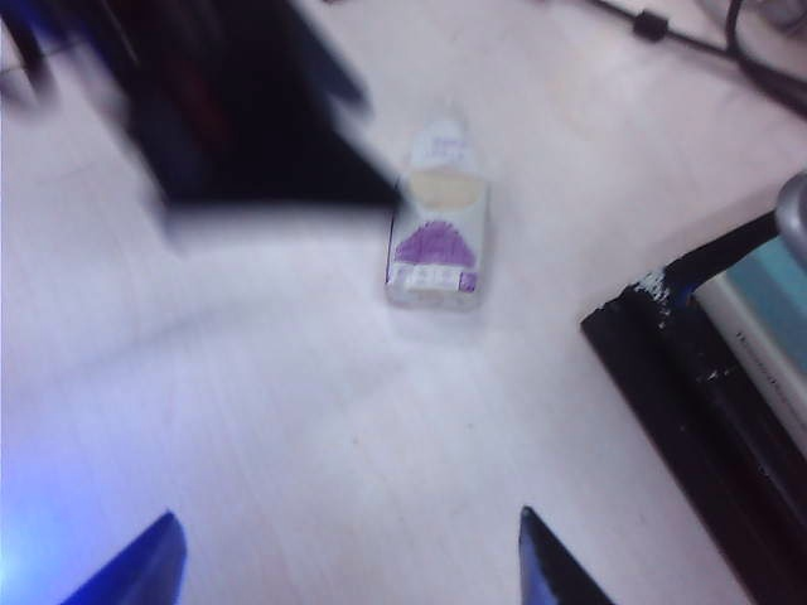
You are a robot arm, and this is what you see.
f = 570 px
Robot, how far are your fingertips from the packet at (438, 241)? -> It's 23.2 centimetres.
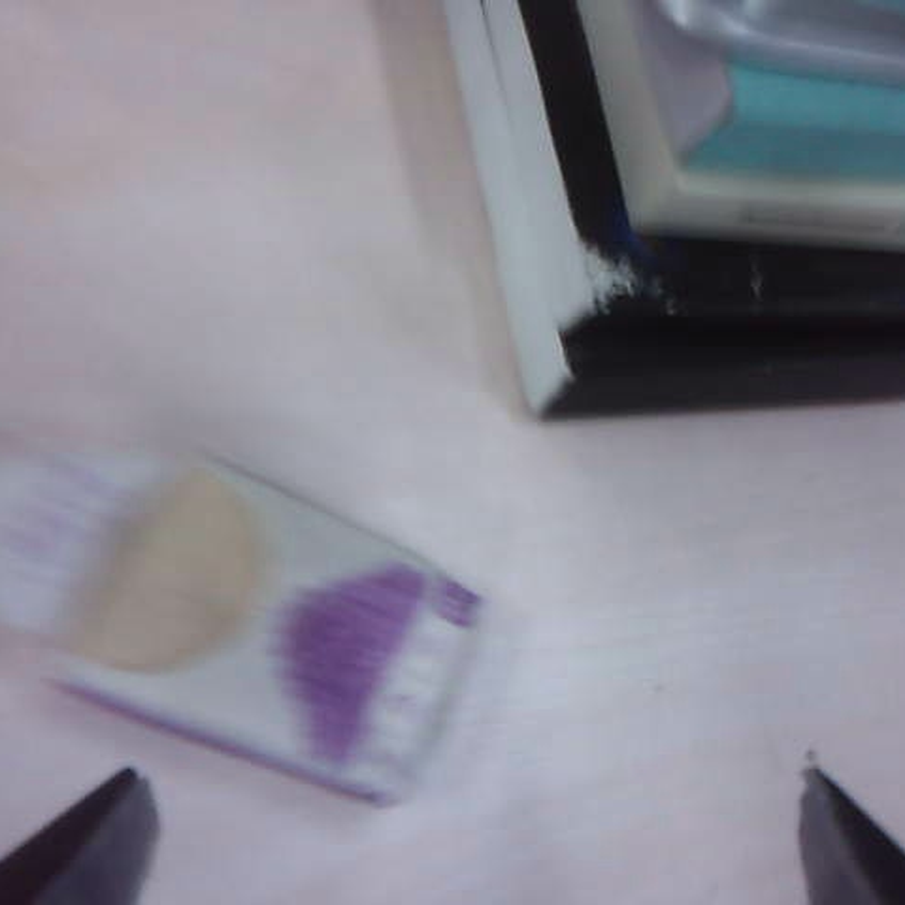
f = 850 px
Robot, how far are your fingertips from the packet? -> It's 10.7 centimetres.
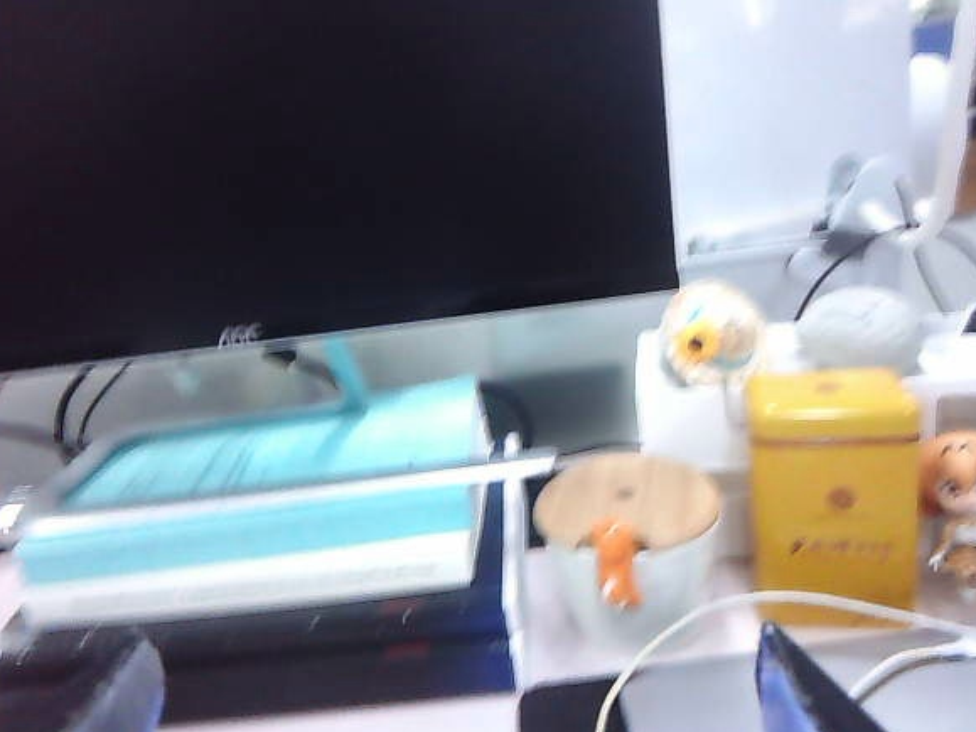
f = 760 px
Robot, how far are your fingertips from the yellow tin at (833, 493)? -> It's 35.2 centimetres.
